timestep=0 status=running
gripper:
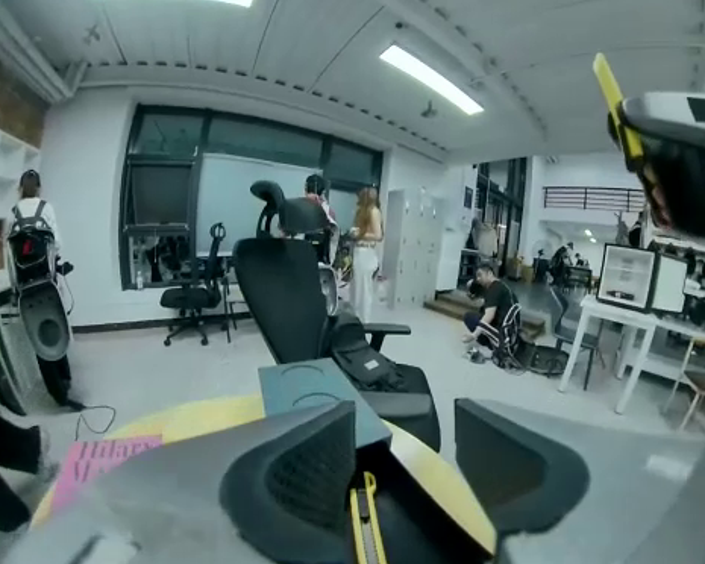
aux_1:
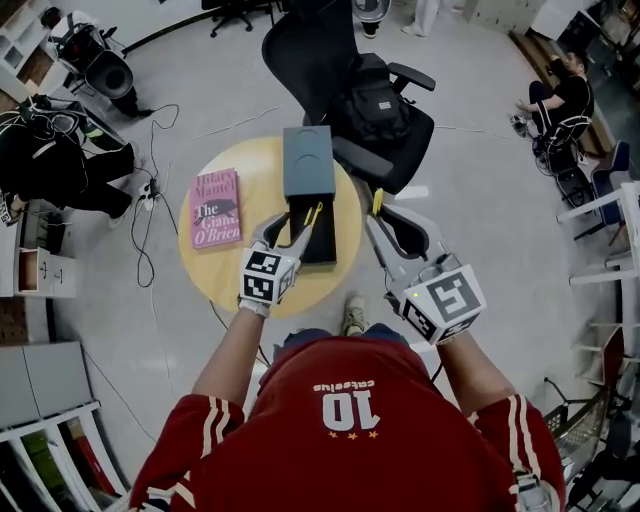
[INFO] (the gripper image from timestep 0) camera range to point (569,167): 3.31 m
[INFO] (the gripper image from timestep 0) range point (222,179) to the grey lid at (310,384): 3.14 m
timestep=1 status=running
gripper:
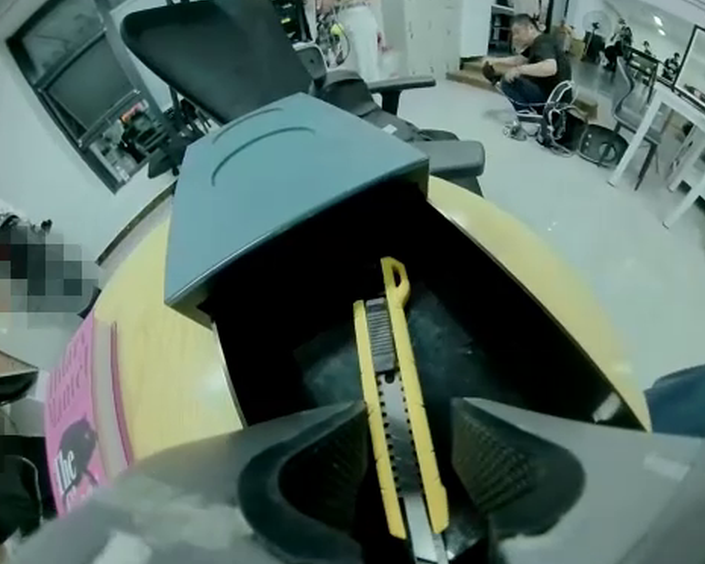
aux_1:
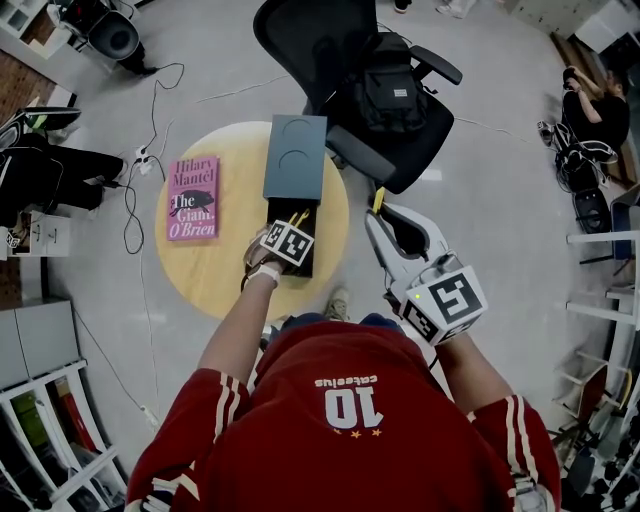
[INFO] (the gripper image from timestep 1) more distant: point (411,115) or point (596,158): point (411,115)
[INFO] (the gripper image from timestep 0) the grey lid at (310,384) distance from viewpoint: 0.39 m
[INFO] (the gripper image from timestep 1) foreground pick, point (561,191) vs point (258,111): point (258,111)
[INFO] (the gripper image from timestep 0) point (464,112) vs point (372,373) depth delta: 1.44 m
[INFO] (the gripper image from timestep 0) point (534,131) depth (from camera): 1.88 m
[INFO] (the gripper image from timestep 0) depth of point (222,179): 2.66 m
